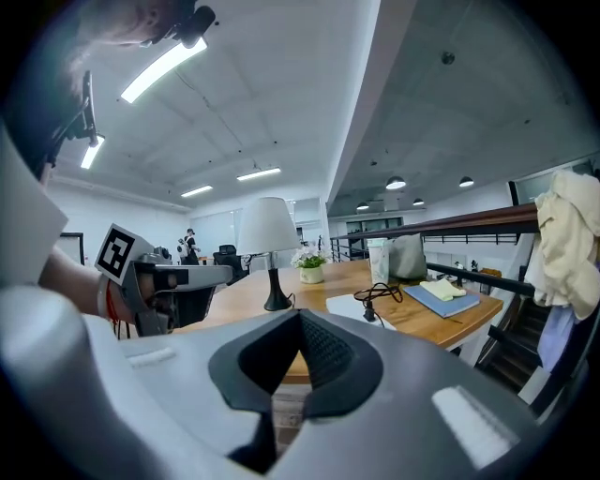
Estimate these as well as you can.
(1) Am I right that the lamp at (266, 225) is closer to the camera than point (365, 197), or not? Write 1 for yes and 0 for no.
Solution: 1
(2) how far away is the power strip at (352, 303) from the camera in this shot
I need it in m.
Solution: about 0.36 metres
(3) How far from the power strip at (352, 303) is the lamp at (266, 225) (m)?
Solution: about 0.32 metres
(4) Does point (235, 128) sit beyond the 1 metre mark from the camera? Write 1 for yes and 0 for no.
Solution: 1
(5) How far away from the viewer does point (410, 164) sit (m)?
Solution: about 3.73 metres
